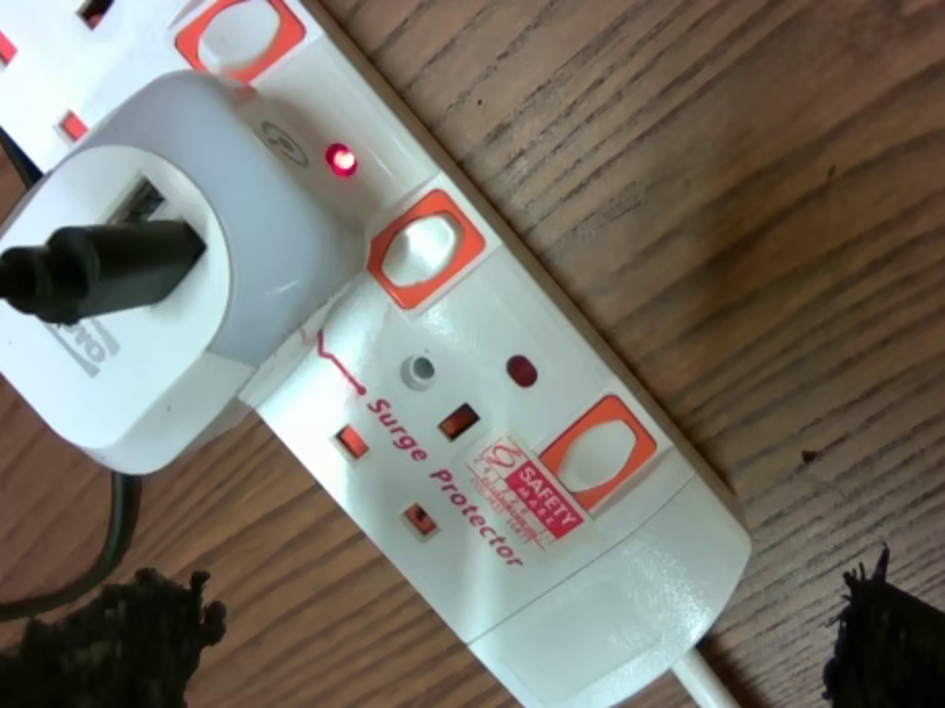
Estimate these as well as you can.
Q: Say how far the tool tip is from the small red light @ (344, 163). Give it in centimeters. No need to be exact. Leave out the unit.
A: 9
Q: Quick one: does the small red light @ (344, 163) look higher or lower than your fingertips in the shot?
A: higher
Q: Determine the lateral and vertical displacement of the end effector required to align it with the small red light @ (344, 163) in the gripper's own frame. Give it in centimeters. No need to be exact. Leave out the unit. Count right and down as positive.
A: -4, -5
